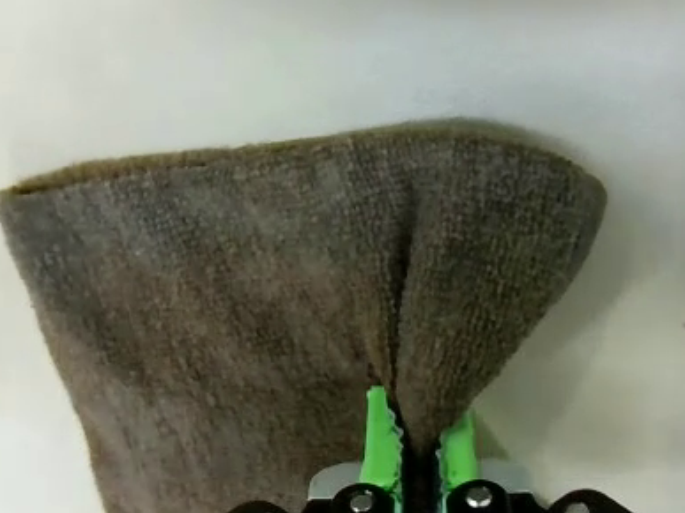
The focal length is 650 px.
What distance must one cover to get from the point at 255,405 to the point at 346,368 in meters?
0.025

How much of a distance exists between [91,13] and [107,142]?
35 millimetres

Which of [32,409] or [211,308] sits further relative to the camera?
[32,409]

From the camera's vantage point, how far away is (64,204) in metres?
0.160

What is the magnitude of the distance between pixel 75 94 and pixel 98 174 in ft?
0.076

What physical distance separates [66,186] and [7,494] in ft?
0.465

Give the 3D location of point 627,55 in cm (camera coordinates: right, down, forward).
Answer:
(6.2, -4.2, 12.5)

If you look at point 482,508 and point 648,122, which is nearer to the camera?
point 482,508

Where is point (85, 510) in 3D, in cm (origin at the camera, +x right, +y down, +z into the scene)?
(-9.1, 9.3, 20.9)

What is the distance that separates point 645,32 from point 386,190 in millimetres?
67

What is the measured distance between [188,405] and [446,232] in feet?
0.264

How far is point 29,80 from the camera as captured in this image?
0.161 metres

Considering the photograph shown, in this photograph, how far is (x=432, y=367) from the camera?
0.137 m

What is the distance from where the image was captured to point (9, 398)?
0.202 meters

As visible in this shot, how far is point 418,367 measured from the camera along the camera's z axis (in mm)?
138

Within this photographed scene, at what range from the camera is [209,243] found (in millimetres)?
155

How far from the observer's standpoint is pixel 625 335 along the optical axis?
0.144 meters

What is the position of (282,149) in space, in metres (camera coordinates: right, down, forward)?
(-0.014, -0.025, 0.146)

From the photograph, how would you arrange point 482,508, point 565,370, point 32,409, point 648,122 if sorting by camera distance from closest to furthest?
point 482,508, point 648,122, point 565,370, point 32,409

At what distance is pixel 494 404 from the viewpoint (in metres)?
0.157

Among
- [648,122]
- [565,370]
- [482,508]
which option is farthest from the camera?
[565,370]

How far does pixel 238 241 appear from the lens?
15.3 centimetres
